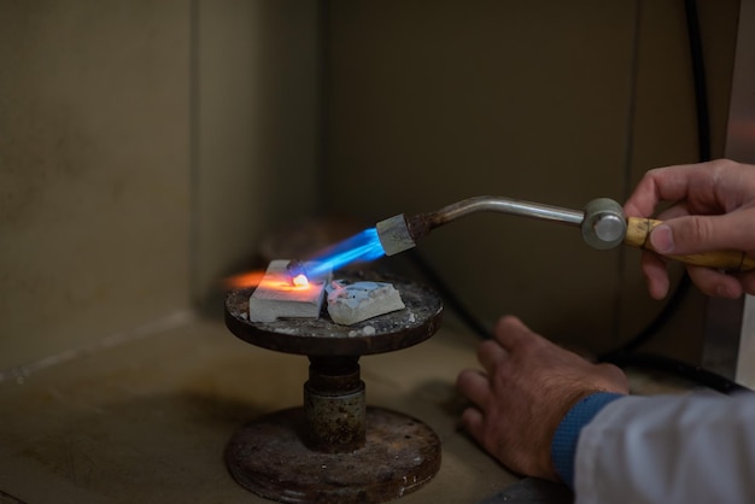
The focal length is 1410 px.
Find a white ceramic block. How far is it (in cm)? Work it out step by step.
Pixel: (285, 296)
Opposite edges: (249, 300), (323, 291)
Apparent size = sqrt((323 - 249)^2 + (300 - 291)^2) = 75 px
Actual size: about 6.0 cm
Depth = focal length * actual size / apparent size = 1410 * 6.0 / 75 = 112.8 cm
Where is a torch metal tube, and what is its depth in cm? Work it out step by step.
Pixel: (507, 209)
Opposite edges: (428, 214), (584, 214)
Apparent size = 584 - 428 = 156 px
Actual size: about 12.8 cm
Depth = focal length * actual size / apparent size = 1410 * 12.8 / 156 = 115.7 cm
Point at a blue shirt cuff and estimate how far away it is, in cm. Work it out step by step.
Pixel: (573, 431)
Opposite edges: (556, 473), (597, 392)
Apparent size = sqrt((597 - 556)^2 + (473 - 392)^2) = 91 px
Actual size: about 7.2 cm
Depth = focal length * actual size / apparent size = 1410 * 7.2 / 91 = 111.6 cm
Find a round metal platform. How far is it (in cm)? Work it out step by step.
Pixel: (337, 334)
Opposite edges: (230, 329), (438, 317)
Apparent size = sqrt((438 - 230)^2 + (329 - 317)^2) = 208 px
Actual size: about 16.3 cm
Depth = focal length * actual size / apparent size = 1410 * 16.3 / 208 = 110.5 cm
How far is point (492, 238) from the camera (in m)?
1.509
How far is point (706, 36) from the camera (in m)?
1.292
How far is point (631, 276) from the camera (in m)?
1.396
